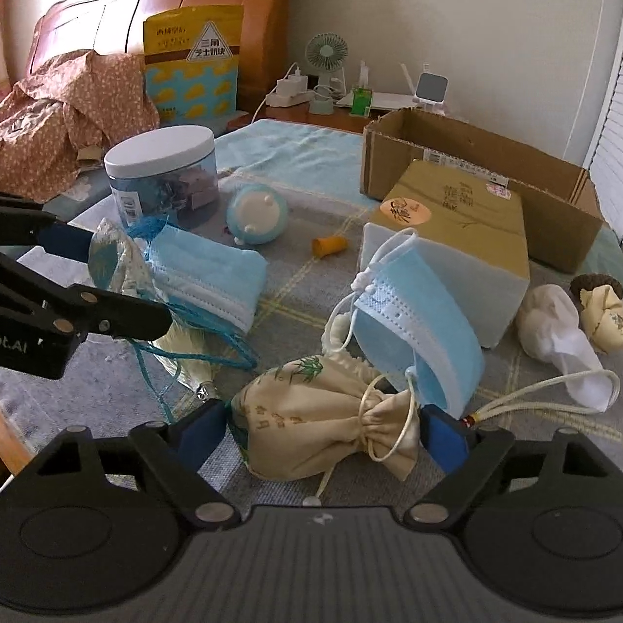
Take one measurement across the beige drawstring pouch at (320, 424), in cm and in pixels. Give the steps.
Physical span ≈ 6.4 cm
Edge pixels: (237, 441), (415, 406)
Span in pixels = √((415 - 237)² + (441 - 406)²) = 181 px
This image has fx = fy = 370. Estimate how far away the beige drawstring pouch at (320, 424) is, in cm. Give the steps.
Depth = focal length × physical span / span in pixels = 370 × 6.4 / 181 = 13.1 cm
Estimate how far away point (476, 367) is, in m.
0.174
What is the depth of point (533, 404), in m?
0.172
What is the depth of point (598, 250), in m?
0.309
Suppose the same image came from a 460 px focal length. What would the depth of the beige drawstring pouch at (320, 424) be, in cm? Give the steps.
Depth = focal length × physical span / span in pixels = 460 × 6.4 / 181 = 16.3 cm
